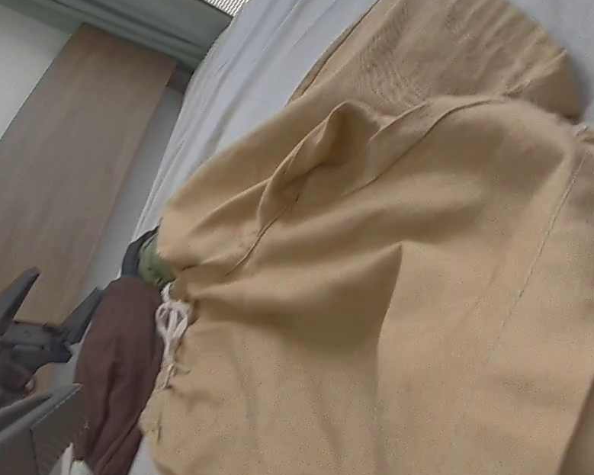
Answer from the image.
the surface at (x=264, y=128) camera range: 0.309 m
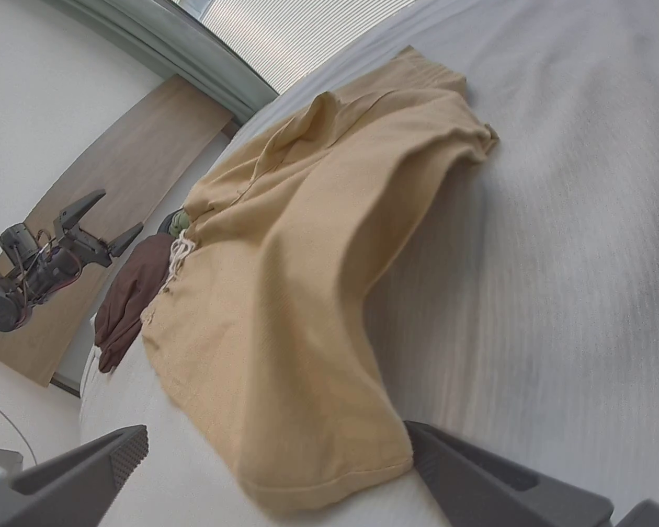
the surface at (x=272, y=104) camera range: 1.067 m
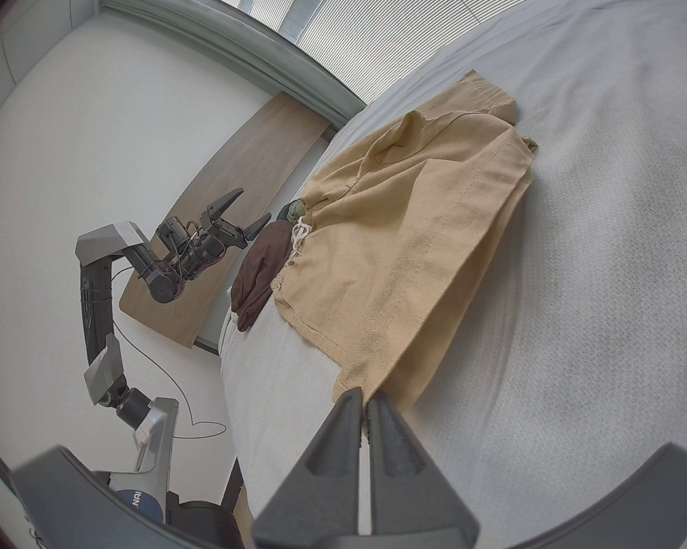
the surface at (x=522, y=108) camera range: 0.129 m
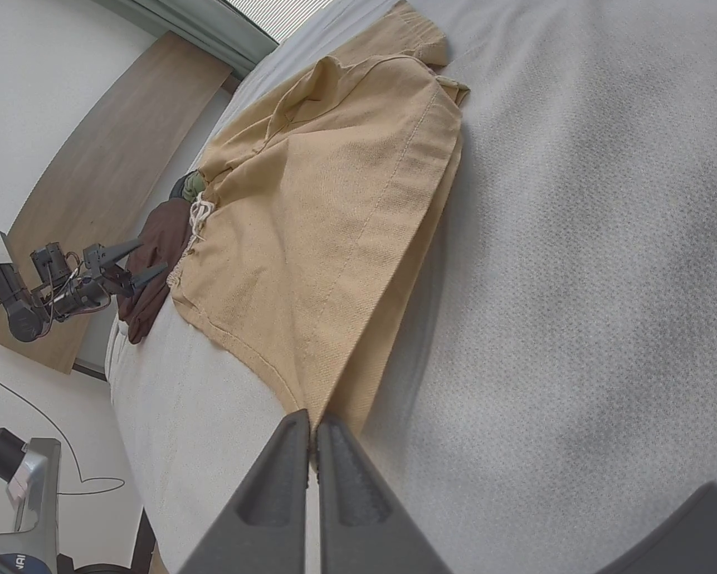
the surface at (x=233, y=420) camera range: 0.187 m
